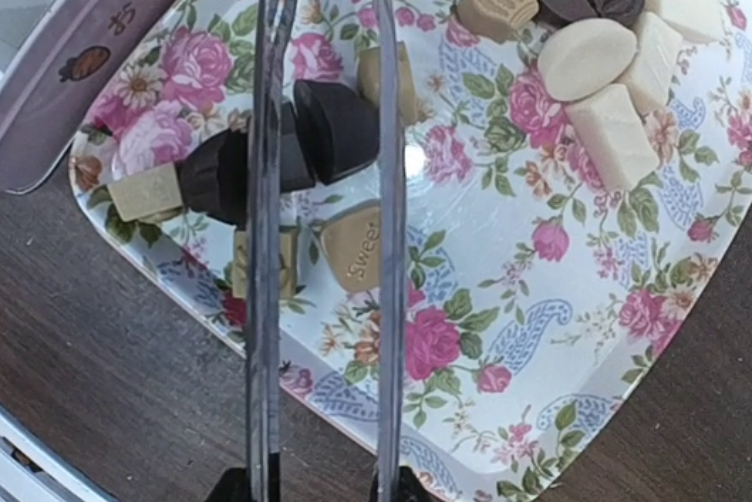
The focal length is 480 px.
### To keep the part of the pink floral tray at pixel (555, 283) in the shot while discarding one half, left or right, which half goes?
left

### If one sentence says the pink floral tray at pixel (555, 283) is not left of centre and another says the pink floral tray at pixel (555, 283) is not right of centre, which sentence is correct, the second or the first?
the first

